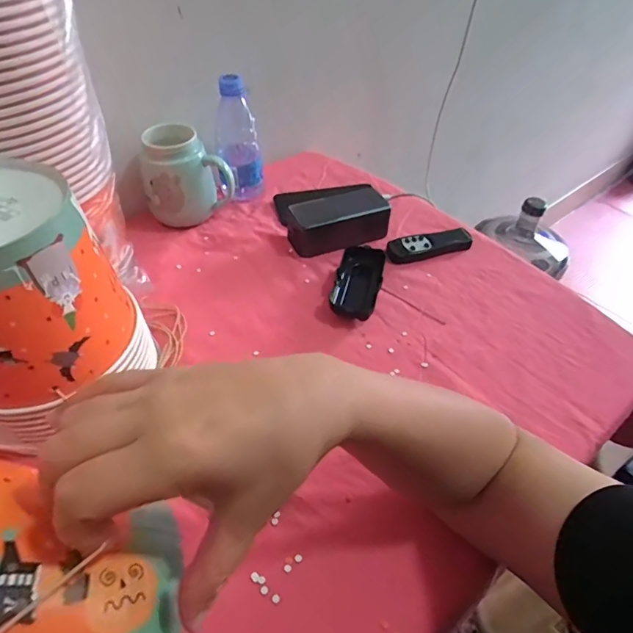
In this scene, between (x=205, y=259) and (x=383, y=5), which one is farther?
(x=383, y=5)

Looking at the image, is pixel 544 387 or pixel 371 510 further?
pixel 544 387

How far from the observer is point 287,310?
0.539 m

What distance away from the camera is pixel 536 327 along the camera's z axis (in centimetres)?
53.6

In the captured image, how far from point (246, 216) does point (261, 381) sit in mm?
494

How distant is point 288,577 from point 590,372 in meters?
0.376

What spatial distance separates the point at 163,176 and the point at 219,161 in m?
0.074

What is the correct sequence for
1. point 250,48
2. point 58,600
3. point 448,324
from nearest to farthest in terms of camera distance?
point 58,600 < point 448,324 < point 250,48

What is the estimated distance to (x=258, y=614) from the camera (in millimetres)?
330

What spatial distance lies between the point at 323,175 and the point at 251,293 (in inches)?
11.59

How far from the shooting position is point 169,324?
512mm

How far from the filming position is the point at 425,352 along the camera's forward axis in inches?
19.76

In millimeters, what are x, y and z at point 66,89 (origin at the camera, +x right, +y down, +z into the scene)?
(-209, -189, 391)

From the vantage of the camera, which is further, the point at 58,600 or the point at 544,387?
the point at 544,387

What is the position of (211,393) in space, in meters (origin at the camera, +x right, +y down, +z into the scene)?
(-0.043, 0.032, 0.193)

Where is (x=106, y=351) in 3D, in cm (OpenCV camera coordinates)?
(-17.3, 2.9, 38.6)

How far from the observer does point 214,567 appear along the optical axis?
197 millimetres

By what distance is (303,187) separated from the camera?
0.712m

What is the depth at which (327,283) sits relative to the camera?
0.567 metres

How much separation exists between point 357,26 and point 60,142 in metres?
0.967

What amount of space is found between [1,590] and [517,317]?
52.0 centimetres

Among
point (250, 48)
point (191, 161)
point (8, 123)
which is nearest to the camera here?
point (8, 123)

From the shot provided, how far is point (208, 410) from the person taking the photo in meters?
0.187
